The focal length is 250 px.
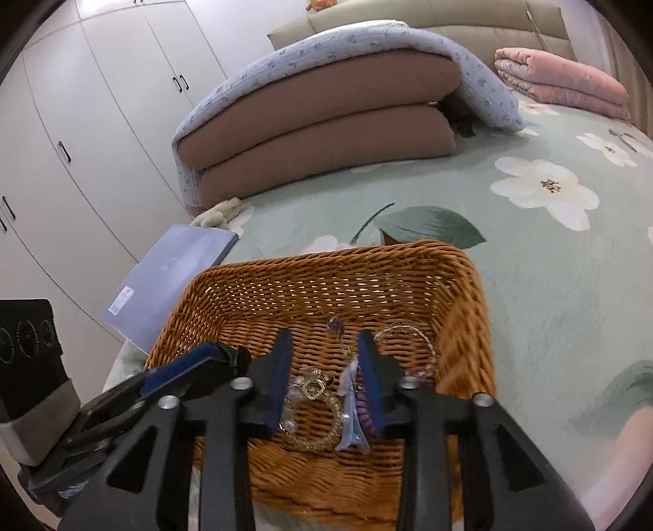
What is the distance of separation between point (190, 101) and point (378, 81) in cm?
141.4

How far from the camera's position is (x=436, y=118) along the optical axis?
0.356 meters

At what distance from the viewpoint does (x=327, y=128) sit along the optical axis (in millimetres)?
410

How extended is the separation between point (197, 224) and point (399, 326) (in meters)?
0.441

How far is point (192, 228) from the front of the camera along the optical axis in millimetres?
443

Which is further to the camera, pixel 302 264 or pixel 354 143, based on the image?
pixel 354 143

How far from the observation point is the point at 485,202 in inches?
10.73

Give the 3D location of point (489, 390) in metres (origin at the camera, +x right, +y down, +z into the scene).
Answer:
(0.082, 0.059, 0.095)

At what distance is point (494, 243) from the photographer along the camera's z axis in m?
0.226

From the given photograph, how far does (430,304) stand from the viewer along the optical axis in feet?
0.611

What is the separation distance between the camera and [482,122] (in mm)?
400

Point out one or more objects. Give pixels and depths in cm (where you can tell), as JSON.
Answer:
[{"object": "brown wicker basket", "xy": [457, 277], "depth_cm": 15.3}, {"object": "pink blanket", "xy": [563, 77]}, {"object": "clear beaded bracelet", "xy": [327, 425]}, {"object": "purple coil tie", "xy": [363, 408]}, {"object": "light blue hair clip", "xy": [351, 432], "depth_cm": 14.0}, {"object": "lavender book", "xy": [175, 270], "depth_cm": 37.4}]

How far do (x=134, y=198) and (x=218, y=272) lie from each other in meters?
1.070

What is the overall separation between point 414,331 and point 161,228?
1268mm

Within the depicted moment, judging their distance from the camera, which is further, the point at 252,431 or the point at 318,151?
the point at 318,151

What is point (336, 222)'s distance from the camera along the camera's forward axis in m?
0.353

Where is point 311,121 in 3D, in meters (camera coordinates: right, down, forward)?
(-0.025, -0.282, 0.408)

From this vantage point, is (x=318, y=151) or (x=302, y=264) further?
(x=318, y=151)
